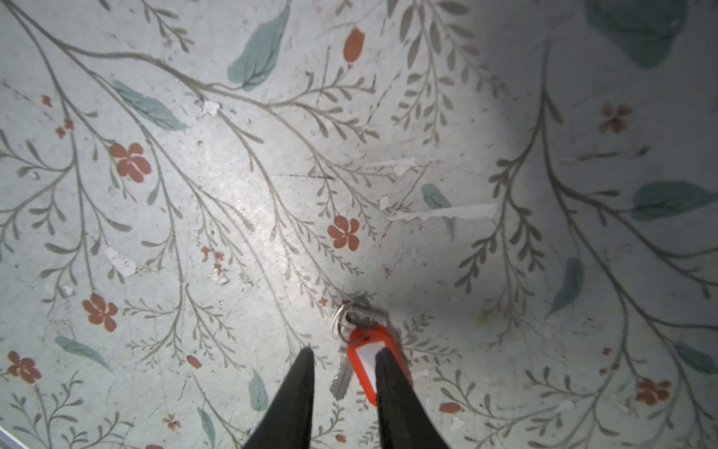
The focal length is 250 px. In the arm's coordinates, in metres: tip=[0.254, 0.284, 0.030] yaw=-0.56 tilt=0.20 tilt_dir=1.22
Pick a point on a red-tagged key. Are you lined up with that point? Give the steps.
Red-tagged key: at (372, 339)
Going straight down, the gripper lands at: (345, 322)
Gap right in the picture ≈ 0.013 m
Gap up in the picture ≈ -0.005 m
Picture right, in the arm's axes = (cos(yaw), sin(yaw)) = (cos(-0.56), sin(-0.56)) = (0.847, -0.531)
Picture up, in the arm's axes = (-sin(yaw), cos(yaw)) = (0.531, 0.847)
Move = gap right × picture right + gap up × picture up = 0.013 × (0.847, -0.531) + (-0.005) × (0.531, 0.847) = (0.008, -0.011) m
Goal = tip + move = (0.254, 0.284) + (0.008, -0.011) = (0.262, 0.273) m
Distance to move = √(0.008² + (-0.011)²) = 0.014 m
Lined up (within 0.02 m)? 0.014 < 0.02, so yes
